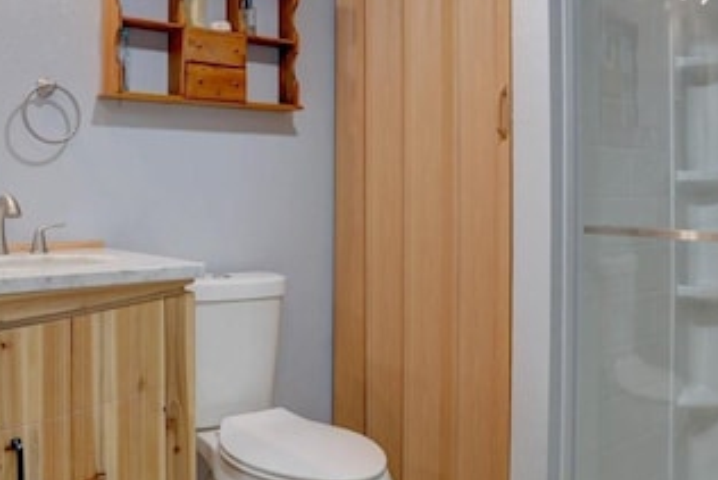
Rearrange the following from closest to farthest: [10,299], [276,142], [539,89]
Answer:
[10,299] < [539,89] < [276,142]

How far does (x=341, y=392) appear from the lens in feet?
8.76

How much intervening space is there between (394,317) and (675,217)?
93 centimetres

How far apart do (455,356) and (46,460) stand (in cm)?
124

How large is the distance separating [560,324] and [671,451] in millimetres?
472

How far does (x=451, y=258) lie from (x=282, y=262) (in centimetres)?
59

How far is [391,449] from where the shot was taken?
8.26 ft

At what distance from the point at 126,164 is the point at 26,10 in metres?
0.49

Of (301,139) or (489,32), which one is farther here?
(301,139)

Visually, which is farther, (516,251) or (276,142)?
(276,142)

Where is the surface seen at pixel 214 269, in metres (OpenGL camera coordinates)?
(-0.46, -0.09, -2.36)

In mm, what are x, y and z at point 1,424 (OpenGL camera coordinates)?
(-690, -353, -1427)

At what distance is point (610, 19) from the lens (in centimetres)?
206

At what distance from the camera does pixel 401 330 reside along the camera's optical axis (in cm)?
248

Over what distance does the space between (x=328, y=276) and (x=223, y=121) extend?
679 mm

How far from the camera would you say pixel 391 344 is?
8.22 feet

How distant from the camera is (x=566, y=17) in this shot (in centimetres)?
205

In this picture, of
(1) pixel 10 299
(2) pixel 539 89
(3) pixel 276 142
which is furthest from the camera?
(3) pixel 276 142

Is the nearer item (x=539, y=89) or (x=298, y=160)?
(x=539, y=89)

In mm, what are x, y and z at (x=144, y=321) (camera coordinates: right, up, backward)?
(-468, -177, -1616)

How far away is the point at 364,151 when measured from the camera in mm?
2564

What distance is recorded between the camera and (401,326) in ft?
8.14

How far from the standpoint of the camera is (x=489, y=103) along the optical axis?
2.17 meters
